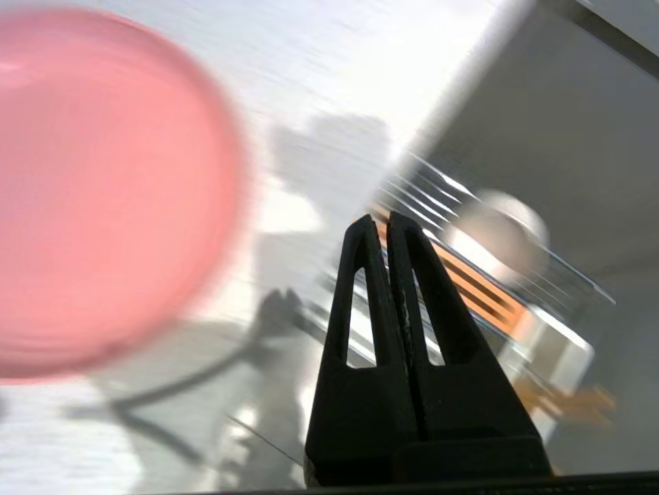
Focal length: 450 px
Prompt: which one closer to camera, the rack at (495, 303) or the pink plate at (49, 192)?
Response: The pink plate.

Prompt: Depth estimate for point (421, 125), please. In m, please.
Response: Around 0.295 m.

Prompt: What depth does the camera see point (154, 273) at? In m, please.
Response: Around 0.257 m.

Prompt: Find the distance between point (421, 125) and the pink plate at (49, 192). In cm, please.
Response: Around 22.8 cm.

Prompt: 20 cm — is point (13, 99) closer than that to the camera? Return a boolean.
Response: False

